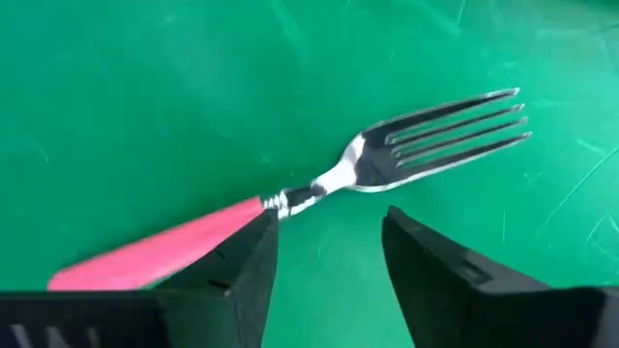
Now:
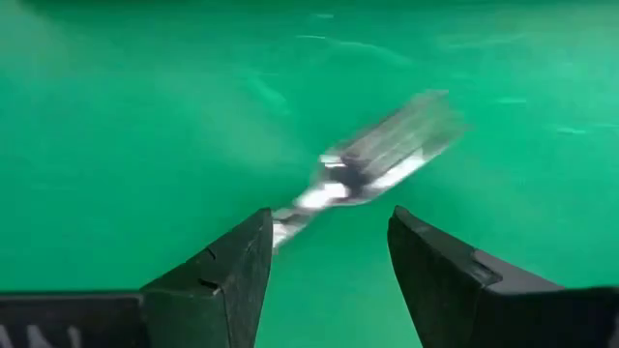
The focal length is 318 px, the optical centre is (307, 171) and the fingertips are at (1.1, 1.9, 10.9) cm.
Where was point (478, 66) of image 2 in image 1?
[541, 57]
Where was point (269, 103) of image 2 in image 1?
[294, 44]
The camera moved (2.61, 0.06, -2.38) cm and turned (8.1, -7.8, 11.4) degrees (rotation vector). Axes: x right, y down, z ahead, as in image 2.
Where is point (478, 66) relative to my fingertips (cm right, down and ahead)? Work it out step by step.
Same point in image 1: (541, 57)
Lens distortion: small
With the camera's turn undone = (541, 57) rotated by (-8.1, 7.8, -11.4) degrees = (574, 46)
Disparity in x = 574 - 478 = 96 px
Pixels from centre = 574 - 307 = 267 px
Depth = (focal length * move right - pixels from centre * move ahead) / disparity = (318 * 2.61 - 267 * (-2.38)) / 96 = (829.98 - (-635.46)) / 96 = 1465.44 / 96 = 15.3 cm
Right of the camera ~ 8.4 cm
Down from the camera ~ -5.1 cm
From the fingertips = (right, down, depth) - fingertips = (8.4, -5.1, 15.3) - (1.1, 1.9, 10.9) = (7.3, -7.0, 4.4) cm
If I closed now, would that point be between the fingertips? no
